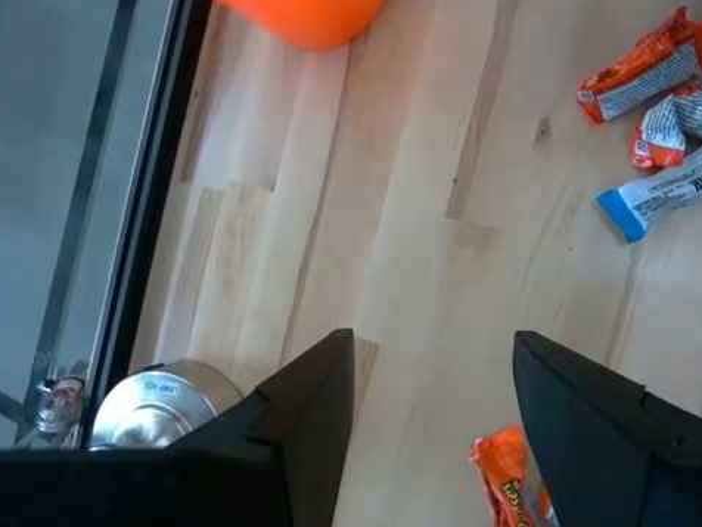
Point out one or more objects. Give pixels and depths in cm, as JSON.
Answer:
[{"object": "orange candy", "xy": [508, 477], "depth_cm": 27.6}]

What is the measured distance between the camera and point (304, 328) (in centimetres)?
35.3

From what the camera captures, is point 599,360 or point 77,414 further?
point 77,414

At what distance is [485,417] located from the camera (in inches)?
11.90

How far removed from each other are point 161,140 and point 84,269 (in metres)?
1.45

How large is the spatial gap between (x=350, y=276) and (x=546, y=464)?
260 millimetres

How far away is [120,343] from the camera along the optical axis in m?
0.40

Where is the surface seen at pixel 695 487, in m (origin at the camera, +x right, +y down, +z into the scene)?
(0.038, 0.025, 0.049)

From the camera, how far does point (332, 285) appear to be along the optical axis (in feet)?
1.13

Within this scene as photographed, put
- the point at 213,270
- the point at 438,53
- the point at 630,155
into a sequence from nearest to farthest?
the point at 630,155
the point at 438,53
the point at 213,270

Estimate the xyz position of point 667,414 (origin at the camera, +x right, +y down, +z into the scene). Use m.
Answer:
(0.045, 0.021, 0.064)

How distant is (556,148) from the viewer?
0.29 metres

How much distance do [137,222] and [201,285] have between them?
7.1 centimetres

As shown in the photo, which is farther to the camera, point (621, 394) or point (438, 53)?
point (438, 53)

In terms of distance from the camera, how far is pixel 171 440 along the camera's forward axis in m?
0.34

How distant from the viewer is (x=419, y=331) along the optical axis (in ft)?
1.05

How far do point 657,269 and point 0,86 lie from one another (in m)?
2.17

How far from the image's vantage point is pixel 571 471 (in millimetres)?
76
